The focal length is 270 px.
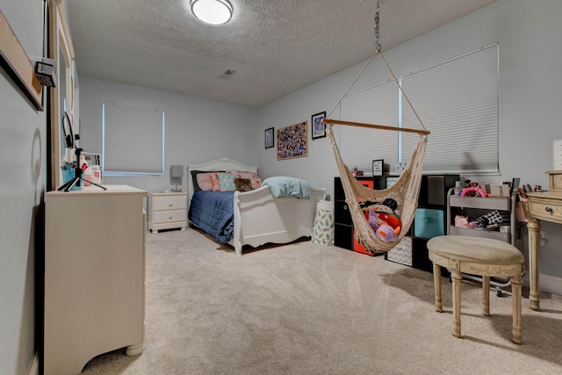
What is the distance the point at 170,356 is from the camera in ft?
4.43

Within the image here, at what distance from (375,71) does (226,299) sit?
320cm

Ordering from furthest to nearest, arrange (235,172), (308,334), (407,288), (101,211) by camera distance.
1. (235,172)
2. (407,288)
3. (308,334)
4. (101,211)

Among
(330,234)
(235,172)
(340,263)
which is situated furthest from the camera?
(235,172)

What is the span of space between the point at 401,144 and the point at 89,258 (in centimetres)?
316

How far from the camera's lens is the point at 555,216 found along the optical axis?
153 centimetres

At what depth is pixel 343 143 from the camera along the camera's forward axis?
12.7 feet

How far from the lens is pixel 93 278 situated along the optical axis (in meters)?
1.24

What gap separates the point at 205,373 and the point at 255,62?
3510 mm

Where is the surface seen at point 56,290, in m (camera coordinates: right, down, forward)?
(-0.99, 0.45, 1.17)

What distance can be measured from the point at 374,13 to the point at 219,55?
190 centimetres

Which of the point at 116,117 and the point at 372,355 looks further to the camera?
the point at 116,117

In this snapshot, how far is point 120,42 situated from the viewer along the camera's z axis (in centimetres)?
309

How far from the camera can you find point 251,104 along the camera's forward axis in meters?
5.69

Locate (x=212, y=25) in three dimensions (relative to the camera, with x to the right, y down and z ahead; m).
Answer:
(-0.70, -1.67, 2.73)

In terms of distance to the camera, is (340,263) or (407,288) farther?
(340,263)

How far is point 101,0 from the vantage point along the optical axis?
2373 millimetres

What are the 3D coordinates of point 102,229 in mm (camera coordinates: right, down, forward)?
(-849, 200, 1260)

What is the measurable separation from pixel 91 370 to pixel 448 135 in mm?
3343

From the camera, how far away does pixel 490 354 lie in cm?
135

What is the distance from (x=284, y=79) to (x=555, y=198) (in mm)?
3594

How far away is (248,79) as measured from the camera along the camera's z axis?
167 inches

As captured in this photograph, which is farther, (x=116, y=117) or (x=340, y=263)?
(x=116, y=117)
